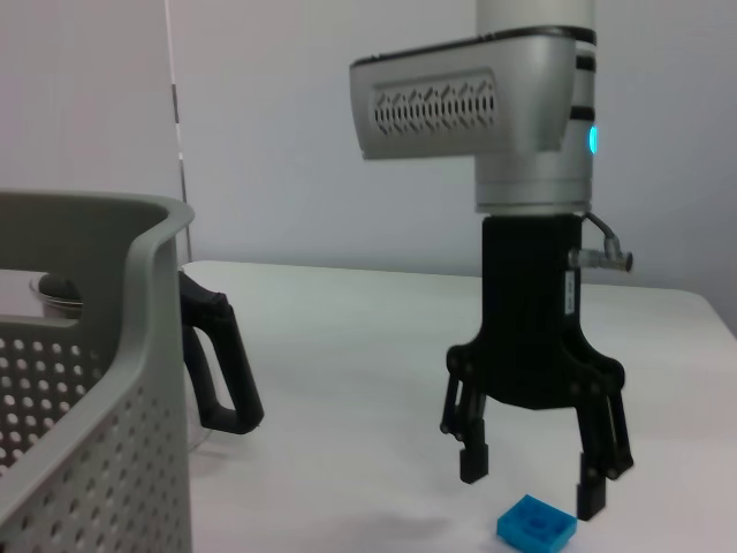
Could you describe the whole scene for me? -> A robot arm with a silver and white body and a black two-fingered gripper reaches down over a white table towards a small blue block. On the left is a grey basket with rows of small holes, and behind it is a container with a black handle. The wall in the background is plain and pale.
How far from the camera would you say point (712, 134) is, in cm? -> Approx. 73.5 cm
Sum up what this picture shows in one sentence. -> A robot gripper hovers above a small blue block on a white table, with a perforated grey basket off to the left.
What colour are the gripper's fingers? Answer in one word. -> Black
Are the camera and the blue block seen at (536, 524) less than 17 cm apart? (Y/N) -> N
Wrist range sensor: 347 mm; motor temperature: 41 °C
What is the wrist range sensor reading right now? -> The wrist range sensor reads 347 mm.
